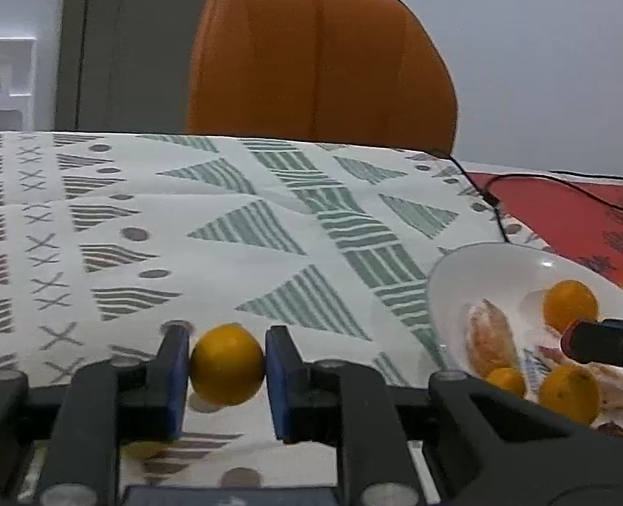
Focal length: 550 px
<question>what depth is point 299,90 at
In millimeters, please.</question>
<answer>It's about 799 millimeters away.</answer>
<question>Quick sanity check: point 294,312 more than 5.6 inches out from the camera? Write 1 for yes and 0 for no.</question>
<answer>1</answer>
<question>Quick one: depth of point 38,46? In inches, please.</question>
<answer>Its depth is about 54.7 inches.</answer>
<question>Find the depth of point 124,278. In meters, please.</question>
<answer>Estimated at 0.304 meters.</answer>
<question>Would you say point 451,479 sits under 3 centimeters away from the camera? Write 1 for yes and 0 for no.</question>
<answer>0</answer>
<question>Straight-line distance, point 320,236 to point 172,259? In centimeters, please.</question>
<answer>Around 11.7 centimeters, point to point.</answer>
